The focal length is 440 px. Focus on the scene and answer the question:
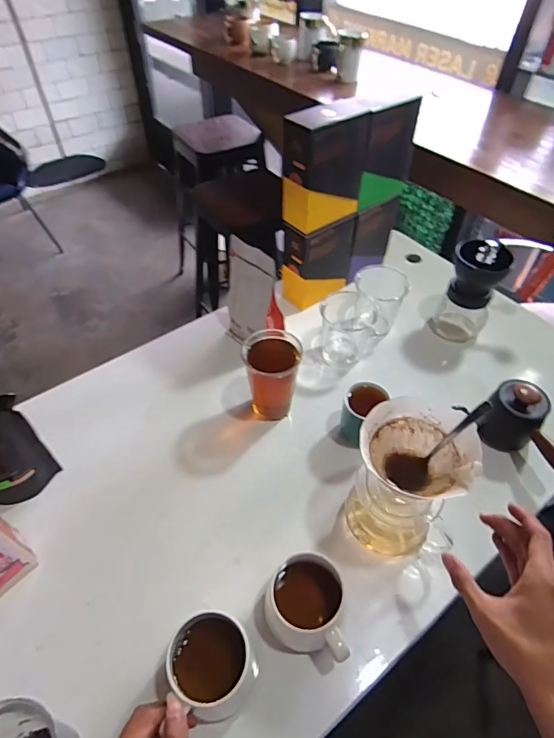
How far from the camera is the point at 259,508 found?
0.59m

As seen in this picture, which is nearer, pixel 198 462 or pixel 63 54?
pixel 198 462

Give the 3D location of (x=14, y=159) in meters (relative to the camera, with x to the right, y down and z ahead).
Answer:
(-1.196, -0.955, 2.002)

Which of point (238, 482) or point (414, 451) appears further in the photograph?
point (238, 482)

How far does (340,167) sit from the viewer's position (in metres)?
0.67

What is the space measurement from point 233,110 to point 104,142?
36.05 inches

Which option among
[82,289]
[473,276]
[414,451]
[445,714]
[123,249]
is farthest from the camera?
[123,249]

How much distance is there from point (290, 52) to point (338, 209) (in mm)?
713

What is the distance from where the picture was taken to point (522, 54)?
1.07m

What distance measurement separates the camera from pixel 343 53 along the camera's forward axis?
1.08 m

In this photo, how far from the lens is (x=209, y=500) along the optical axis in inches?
23.16

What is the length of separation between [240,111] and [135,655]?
7.225 ft

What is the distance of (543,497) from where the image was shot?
59.9 centimetres

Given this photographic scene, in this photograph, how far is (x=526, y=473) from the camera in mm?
623

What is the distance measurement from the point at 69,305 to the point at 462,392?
1.87 meters

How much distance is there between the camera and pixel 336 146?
639mm

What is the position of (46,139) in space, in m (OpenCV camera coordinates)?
(-1.238, -1.235, 2.364)

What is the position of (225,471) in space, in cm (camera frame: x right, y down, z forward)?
(-7.2, 14.3, 61.6)

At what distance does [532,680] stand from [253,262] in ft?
1.83

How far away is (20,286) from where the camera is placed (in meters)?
2.04

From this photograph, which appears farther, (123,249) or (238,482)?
(123,249)

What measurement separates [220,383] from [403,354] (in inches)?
13.04

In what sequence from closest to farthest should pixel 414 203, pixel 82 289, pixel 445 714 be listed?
pixel 445 714
pixel 414 203
pixel 82 289
